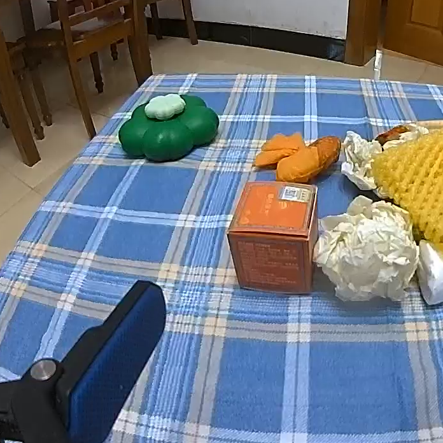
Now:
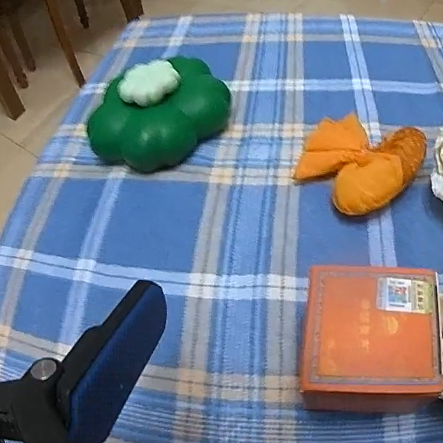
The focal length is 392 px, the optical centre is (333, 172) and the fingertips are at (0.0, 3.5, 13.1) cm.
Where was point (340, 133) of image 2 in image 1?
[286, 141]
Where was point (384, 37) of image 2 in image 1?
[334, 90]
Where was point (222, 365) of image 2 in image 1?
[190, 261]
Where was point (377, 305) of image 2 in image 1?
[277, 197]
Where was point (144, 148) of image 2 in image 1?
[159, 144]
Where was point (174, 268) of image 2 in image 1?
[170, 212]
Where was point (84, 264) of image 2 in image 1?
[110, 209]
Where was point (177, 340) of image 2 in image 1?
[165, 248]
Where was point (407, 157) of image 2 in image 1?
[322, 148]
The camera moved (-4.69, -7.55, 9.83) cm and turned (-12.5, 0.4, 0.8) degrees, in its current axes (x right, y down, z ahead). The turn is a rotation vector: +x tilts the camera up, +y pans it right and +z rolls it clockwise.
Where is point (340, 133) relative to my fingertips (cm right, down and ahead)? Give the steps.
Match in image 1: (286, 141)
Lens distortion: small
With the camera's turn undone = (286, 141) rotated by (12.5, -0.4, -0.8) degrees = (280, 53)
Disparity in y = 53 - 133 = -80 px
Pixels from centre = 53 - 172 = -119 px
Depth = (focal length * move down - pixels from centre * move ahead) / disparity = (392 * (-7.55) - (-119) * 9.83) / (-80) = (-2959.6 - (-1169.77)) / (-80) = -1789.83 / (-80) = 22.4 cm
Right of the camera = (x - centre x) * depth / focal length = (340 - 333) * 22.4 / 392 = 0.4 cm
Down from the camera = (y - centre y) * depth / focal length = (133 - 172) * 22.4 / 392 = -2.2 cm
Offset = (right, down, depth) - fingertips = (0.4, -2.2, 22.4) - (0.0, 3.5, 13.1) = (0.4, -5.7, 9.3) cm
Between the fingers? no
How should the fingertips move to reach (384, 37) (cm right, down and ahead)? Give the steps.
Match in image 1: (334, 90)
Lens distortion: small
With the camera's turn undone = (334, 90) rotated by (12.5, -0.4, -0.8) degrees = (329, -5)
Disparity in x = 329 - 384 = -55 px
Pixels from centre = 329 - 333 = -4 px
Depth = (focal length * move right - pixels from centre * move ahead) / disparity = (392 * (-4.69) - (-4) * 9.83) / (-55) = (-1838.48 - (-39.32)) / (-55) = -1799.16 / (-55) = 32.7 cm
Right of the camera ≈ 4.5 cm
Down from the camera ≈ -11.8 cm
Offset = (right, down, depth) - fingertips = (4.5, -11.8, 32.7) - (0.0, 3.5, 13.1) = (4.5, -15.3, 19.6) cm
Between the fingers? no
